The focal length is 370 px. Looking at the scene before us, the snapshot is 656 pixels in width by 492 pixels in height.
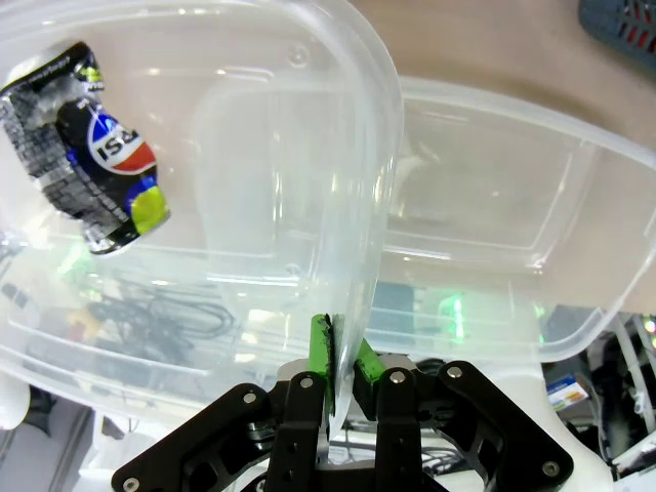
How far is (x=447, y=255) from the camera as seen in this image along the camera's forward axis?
353 mm

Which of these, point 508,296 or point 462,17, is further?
point 508,296

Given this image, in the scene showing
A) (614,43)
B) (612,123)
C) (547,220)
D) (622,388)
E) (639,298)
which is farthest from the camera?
(622,388)

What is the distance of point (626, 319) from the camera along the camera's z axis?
155.0 centimetres

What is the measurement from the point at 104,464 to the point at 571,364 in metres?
1.684

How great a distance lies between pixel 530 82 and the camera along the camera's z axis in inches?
9.25

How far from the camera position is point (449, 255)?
0.353 m

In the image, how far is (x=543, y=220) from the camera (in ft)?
1.020

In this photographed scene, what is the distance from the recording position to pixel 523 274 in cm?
35.6

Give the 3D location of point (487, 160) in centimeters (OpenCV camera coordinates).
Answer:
(13.2, -7.7, 28.4)

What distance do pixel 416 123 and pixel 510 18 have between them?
0.113 m

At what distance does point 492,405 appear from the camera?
3.52 inches

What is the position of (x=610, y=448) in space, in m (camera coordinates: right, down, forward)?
(1.293, 0.895, 1.180)

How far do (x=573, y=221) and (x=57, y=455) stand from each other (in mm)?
3376

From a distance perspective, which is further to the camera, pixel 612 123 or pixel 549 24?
pixel 612 123

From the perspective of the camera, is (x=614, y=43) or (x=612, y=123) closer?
(x=614, y=43)

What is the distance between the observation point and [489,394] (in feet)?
0.308

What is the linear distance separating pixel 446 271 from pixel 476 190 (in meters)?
0.097

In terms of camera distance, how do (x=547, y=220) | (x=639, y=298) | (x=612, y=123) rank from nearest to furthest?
(x=612, y=123), (x=547, y=220), (x=639, y=298)

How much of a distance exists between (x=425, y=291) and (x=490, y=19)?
10.43 inches

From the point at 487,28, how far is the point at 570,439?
44.7 cm

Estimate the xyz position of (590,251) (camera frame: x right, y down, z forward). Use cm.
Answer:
(27.6, -0.2, 32.4)

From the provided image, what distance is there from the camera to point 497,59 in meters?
0.230
